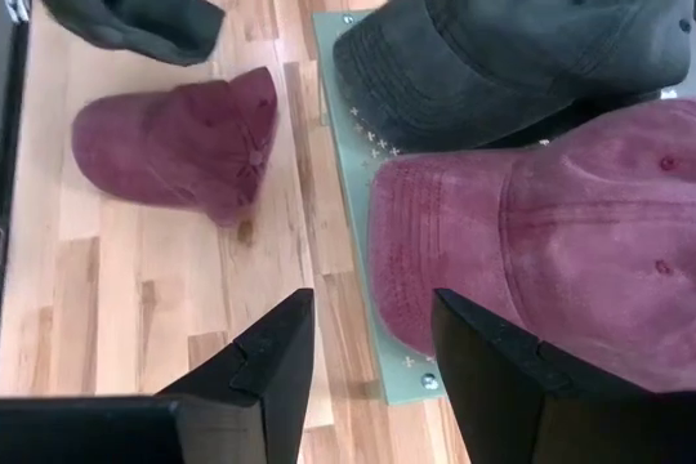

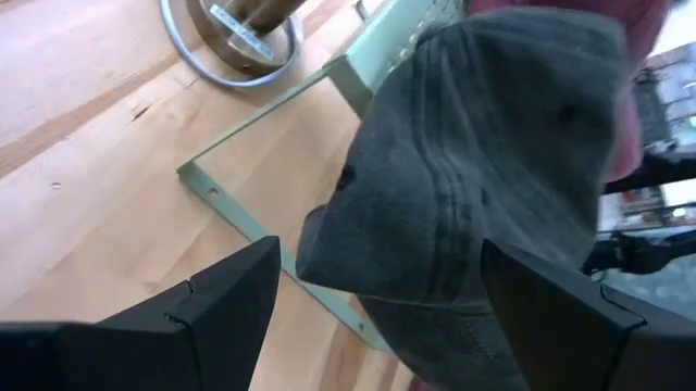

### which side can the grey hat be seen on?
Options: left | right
right

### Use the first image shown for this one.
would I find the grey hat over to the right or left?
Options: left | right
right

